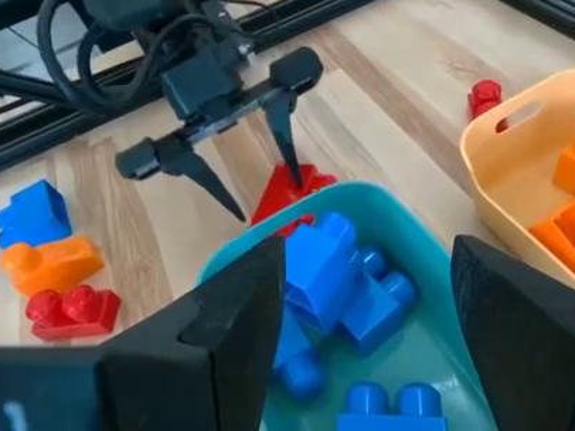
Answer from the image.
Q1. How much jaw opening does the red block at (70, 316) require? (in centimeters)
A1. approx. 3.9 cm

